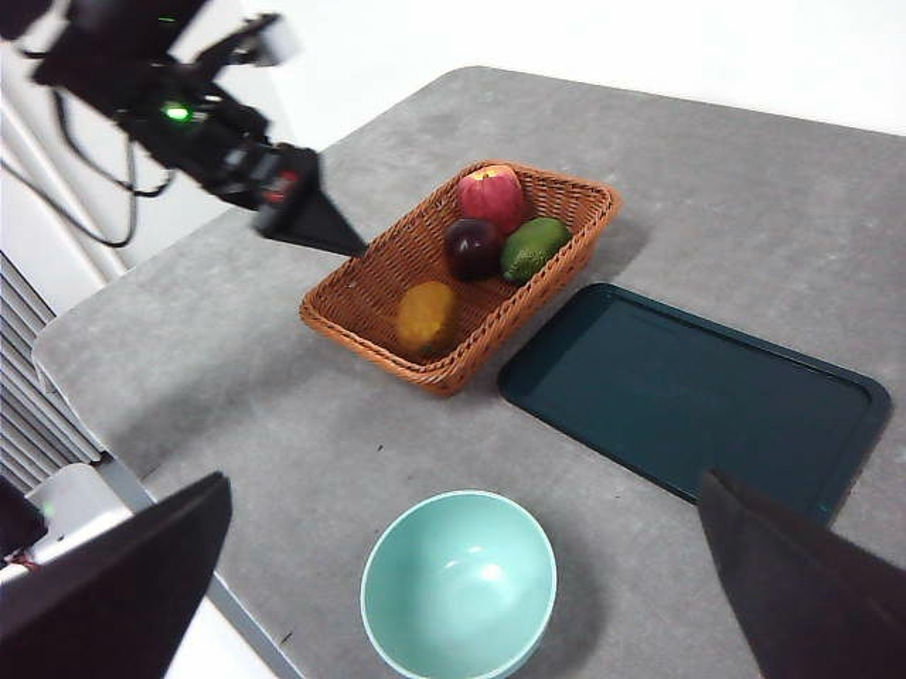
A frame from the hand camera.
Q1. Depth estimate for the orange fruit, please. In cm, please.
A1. Its depth is about 55.2 centimeters.

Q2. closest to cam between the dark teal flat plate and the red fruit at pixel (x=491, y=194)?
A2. The dark teal flat plate is closer to the camera.

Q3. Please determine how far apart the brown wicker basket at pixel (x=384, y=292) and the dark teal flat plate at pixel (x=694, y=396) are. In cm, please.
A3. Close to 31.5 centimeters.

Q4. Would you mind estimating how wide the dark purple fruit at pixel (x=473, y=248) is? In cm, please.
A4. The dark purple fruit at pixel (x=473, y=248): about 5.5 centimeters.

